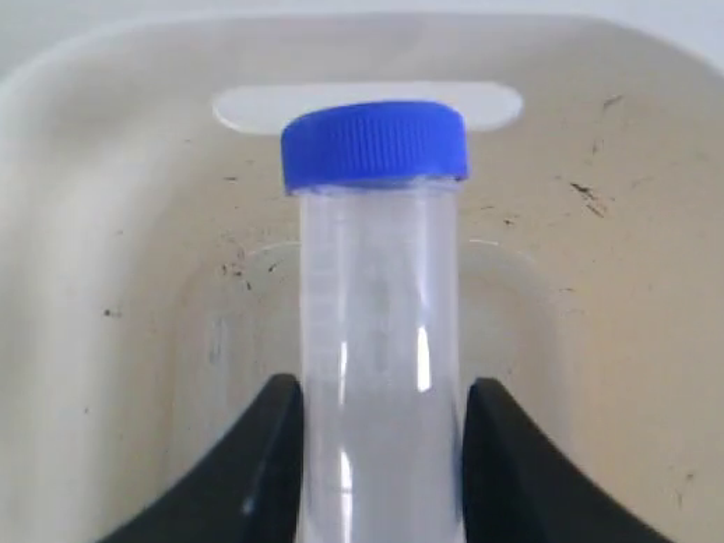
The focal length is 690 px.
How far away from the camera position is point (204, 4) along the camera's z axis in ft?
0.914

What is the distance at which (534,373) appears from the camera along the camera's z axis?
254 millimetres

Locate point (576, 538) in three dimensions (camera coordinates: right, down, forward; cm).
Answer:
(2.2, 2.7, 7.2)

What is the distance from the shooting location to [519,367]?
0.836 feet

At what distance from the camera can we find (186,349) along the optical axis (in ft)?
0.868

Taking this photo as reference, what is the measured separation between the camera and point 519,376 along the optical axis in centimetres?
25.4

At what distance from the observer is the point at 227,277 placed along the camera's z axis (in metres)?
0.268

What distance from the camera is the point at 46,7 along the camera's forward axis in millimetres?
281

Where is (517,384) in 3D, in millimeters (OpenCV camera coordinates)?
(57, 42, 253)

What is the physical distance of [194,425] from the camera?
0.260 metres

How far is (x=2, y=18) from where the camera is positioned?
0.282 metres
